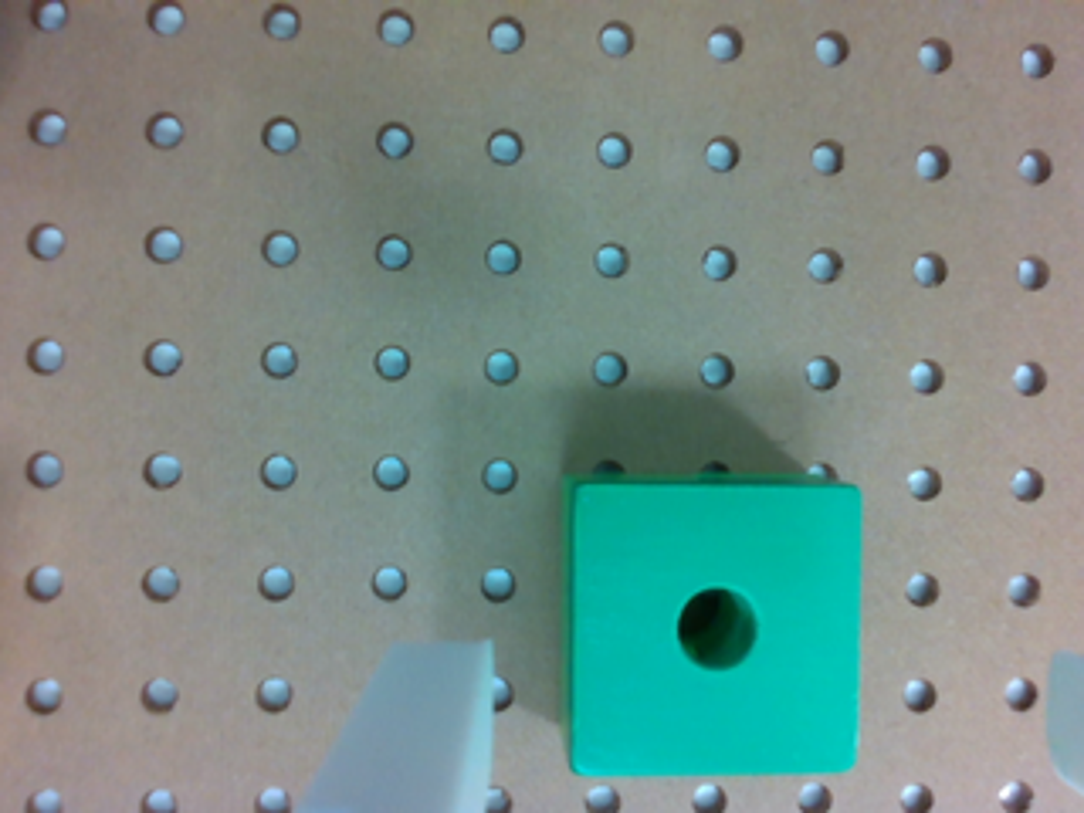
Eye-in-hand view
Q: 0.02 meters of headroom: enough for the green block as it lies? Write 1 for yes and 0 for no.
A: 0
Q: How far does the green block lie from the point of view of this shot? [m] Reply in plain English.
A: The green block has a depth from the camera of 0.221 meters.
